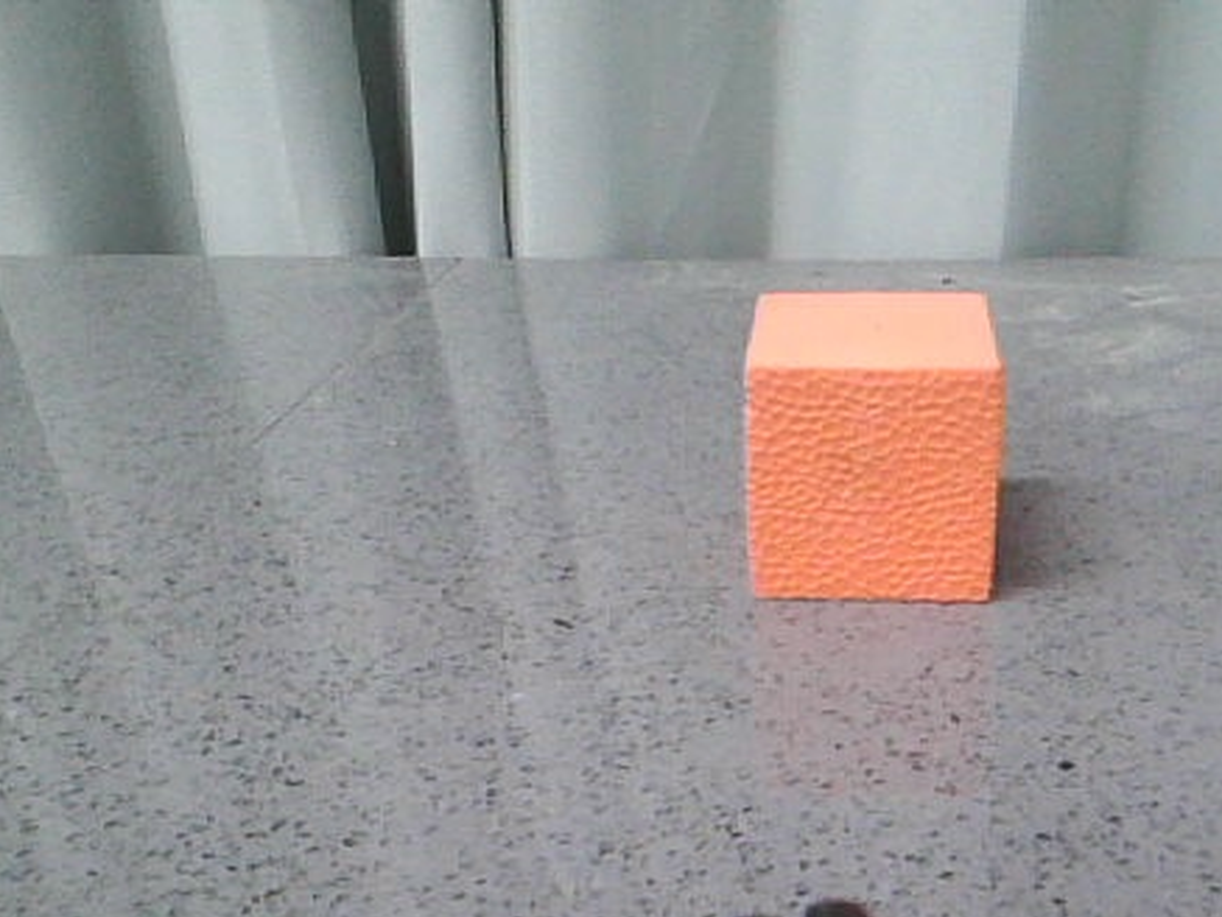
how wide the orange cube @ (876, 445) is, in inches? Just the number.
2.3
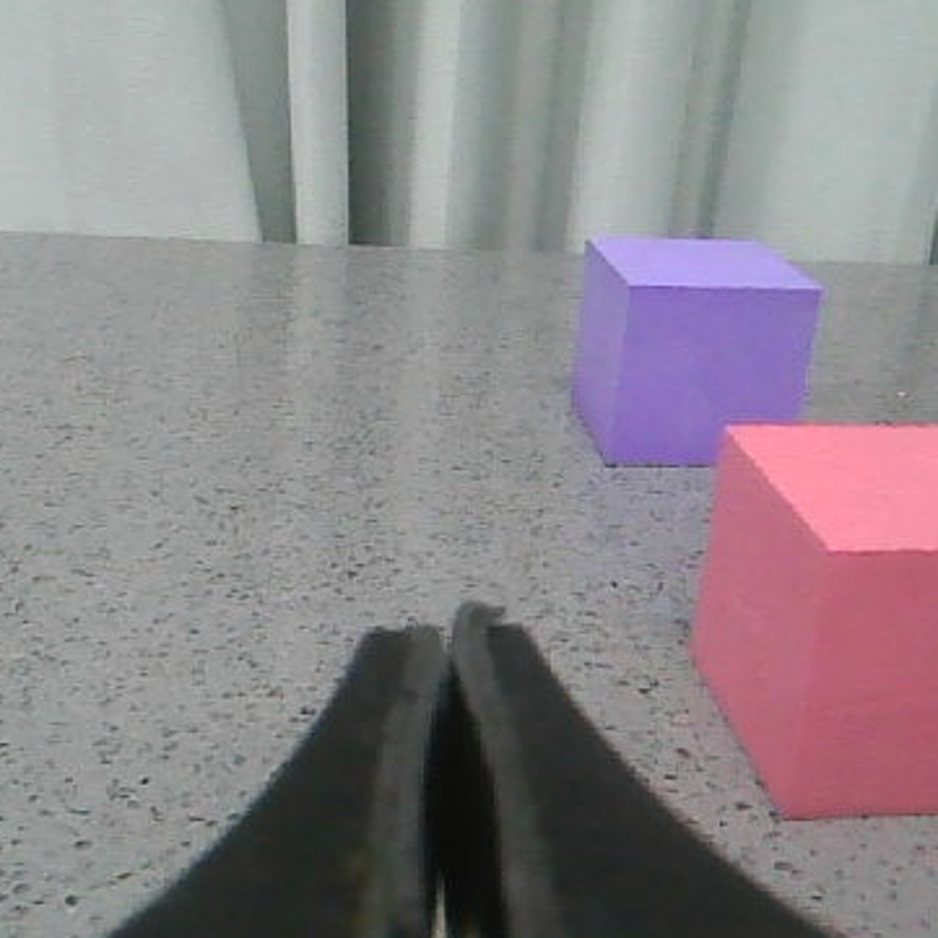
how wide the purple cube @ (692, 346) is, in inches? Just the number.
3.2
